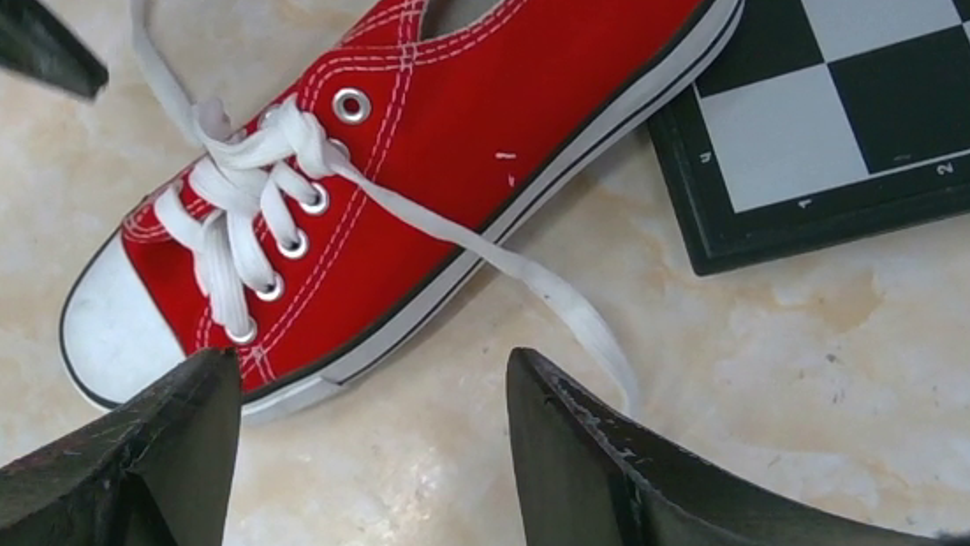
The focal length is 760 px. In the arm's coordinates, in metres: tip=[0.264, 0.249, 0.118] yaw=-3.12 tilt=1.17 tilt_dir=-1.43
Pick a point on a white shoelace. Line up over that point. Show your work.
White shoelace: at (245, 177)
Going straight down, the gripper lands at: (460, 411)
Error right in the picture ≈ -0.049 m
Error up in the picture ≈ 0.061 m
Picture right, in the arm's axes = (cos(yaw), sin(yaw)) = (cos(-3.12), sin(-3.12)) = (-1.000, -0.022)
Picture up, in the arm's axes = (-sin(yaw), cos(yaw)) = (0.022, -1.000)
Move = error right * picture right + error up * picture up = -0.049 * (-1.000, -0.022) + 0.061 * (0.022, -1.000) = (0.050, -0.060) m
Target = tip + move = (0.264, 0.249) + (0.050, -0.060) = (0.314, 0.189) m
Distance to move = sqrt(0.050^2 + (-0.060)^2) = 0.078 m
Lined up before moving (within 0.02 m)? 0.078 >= 0.02, so no
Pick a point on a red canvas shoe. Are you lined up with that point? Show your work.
Red canvas shoe: at (312, 238)
Going straight down, the gripper lands at: (460, 411)
Error right in the picture ≈ -0.033 m
Error up in the picture ≈ 0.045 m
Picture right, in the arm's axes = (cos(yaw), sin(yaw)) = (cos(-3.12), sin(-3.12)) = (-1.000, -0.022)
Picture up, in the arm's axes = (-sin(yaw), cos(yaw)) = (0.022, -1.000)
Move = error right * picture right + error up * picture up = -0.033 * (-1.000, -0.022) + 0.045 * (0.022, -1.000) = (0.034, -0.044) m
Target = tip + move = (0.264, 0.249) + (0.034, -0.044) = (0.298, 0.205) m
Distance to move = sqrt(0.034^2 + (-0.044)^2) = 0.056 m
Lined up (within 0.02 m)? 0.056 >= 0.02, so no
